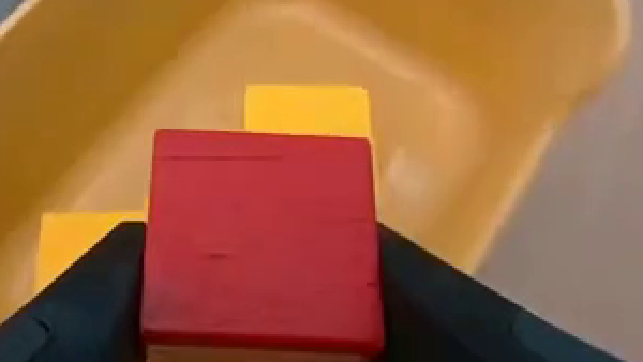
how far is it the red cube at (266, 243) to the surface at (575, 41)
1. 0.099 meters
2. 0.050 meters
1
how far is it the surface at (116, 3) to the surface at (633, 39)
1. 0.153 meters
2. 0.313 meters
1
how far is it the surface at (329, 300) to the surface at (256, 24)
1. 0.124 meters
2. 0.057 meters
1
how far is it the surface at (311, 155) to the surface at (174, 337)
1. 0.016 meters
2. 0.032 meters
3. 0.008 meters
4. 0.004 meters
2
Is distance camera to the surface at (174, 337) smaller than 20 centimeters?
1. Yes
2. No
1
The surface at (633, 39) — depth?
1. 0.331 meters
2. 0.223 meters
2
